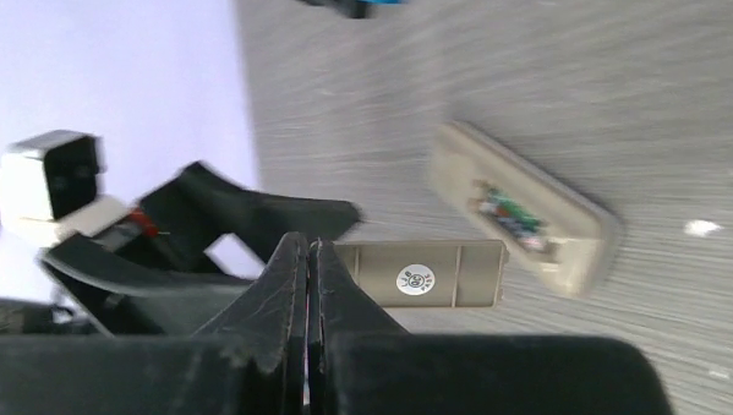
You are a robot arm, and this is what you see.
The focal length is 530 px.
Tell me: the batteries at x=514, y=212 or the beige battery cover at x=419, y=274, which is nearer the camera? the beige battery cover
Which object lies further away from the lens, pixel x=714, y=327 or pixel x=485, y=66? pixel x=485, y=66
What's the camera's distance to pixel x=688, y=227? (in centimeters) Roughly is fine. 24 centimeters
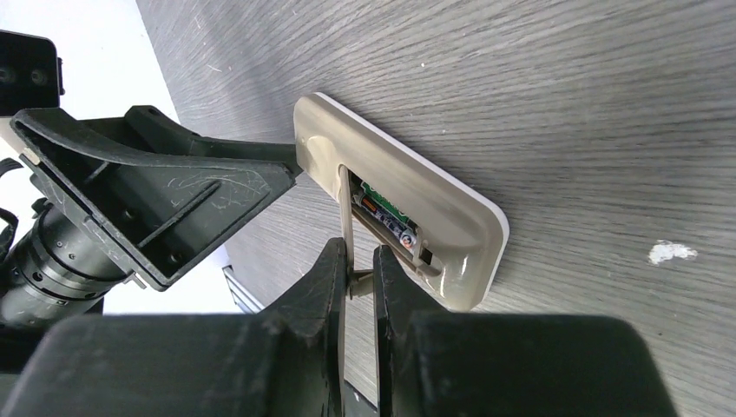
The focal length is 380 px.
Tell me: pixel x=555, y=164 or pixel x=39, y=261, which is nearer the camera? pixel x=555, y=164
Which object lies further away from the lens, pixel x=279, y=138 or pixel x=645, y=208? pixel x=279, y=138
What's the camera's distance to pixel x=371, y=355? (in centimeters) Roughly is fine. 28 centimeters
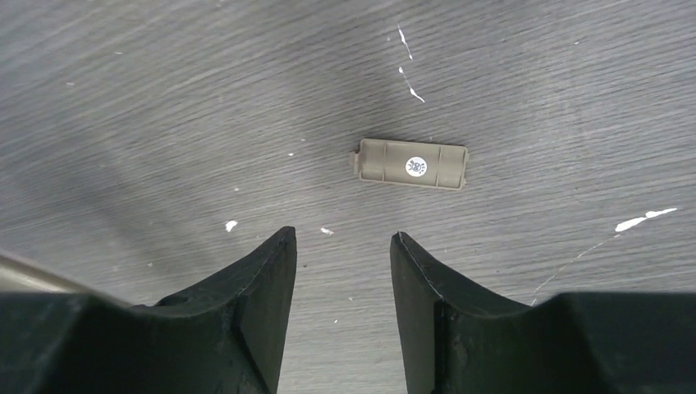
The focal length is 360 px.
Tell me: the tan rectangular battery cover at x=412, y=167 or pixel x=164, y=233, which is nearer the camera? the tan rectangular battery cover at x=412, y=167
Which object lies further away from the lens, pixel x=560, y=207 or pixel x=437, y=371? pixel x=560, y=207
What's the camera's distance to pixel x=301, y=66? (in centimeters) Roughly is fine. 19 centimeters
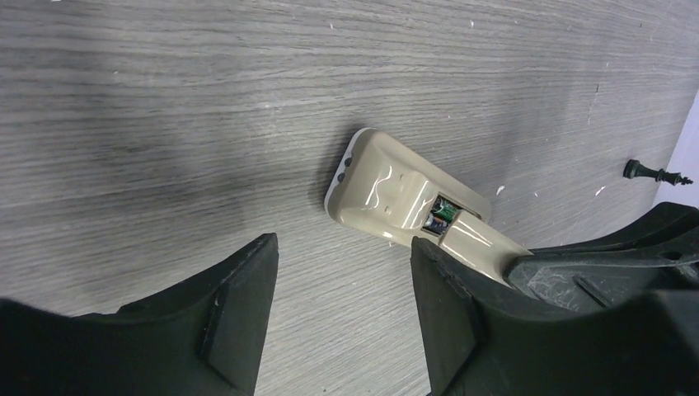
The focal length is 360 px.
Tell me: pixel x=649, y=200 or the remote at x=387, y=186, which is nearer the camera? the remote at x=387, y=186
Which object lies further away from the lens, pixel x=312, y=176 or pixel x=516, y=123? pixel x=516, y=123
What's the camera's distance to the cover at x=482, y=239? (in centimeters) Roughly is fine. 19 centimeters
